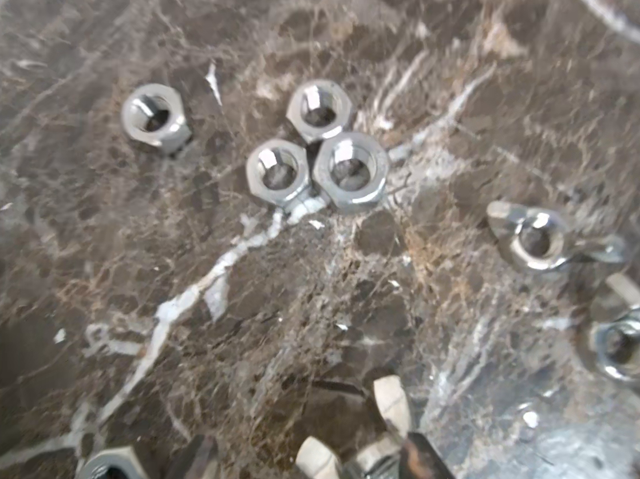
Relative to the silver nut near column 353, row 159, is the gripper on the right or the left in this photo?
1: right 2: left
2
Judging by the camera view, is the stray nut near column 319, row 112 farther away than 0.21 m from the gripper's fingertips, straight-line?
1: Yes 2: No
2
